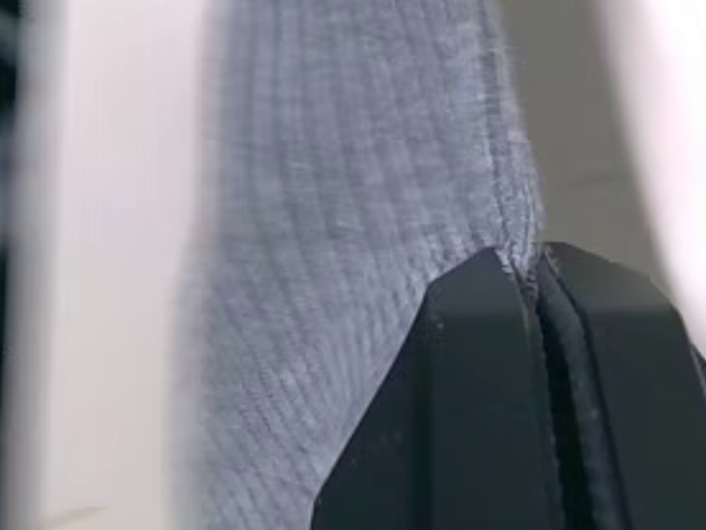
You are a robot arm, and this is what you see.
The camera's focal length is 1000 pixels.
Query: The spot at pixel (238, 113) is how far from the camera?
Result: approx. 15.0 centimeters
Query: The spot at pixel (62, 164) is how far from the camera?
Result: approx. 19.7 centimeters
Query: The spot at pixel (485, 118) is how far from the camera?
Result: approx. 11.6 centimeters
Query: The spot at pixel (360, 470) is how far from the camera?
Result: approx. 6.7 centimeters
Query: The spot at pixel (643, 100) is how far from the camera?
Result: approx. 13.7 centimeters
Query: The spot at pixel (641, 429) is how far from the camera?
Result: approx. 6.5 centimeters
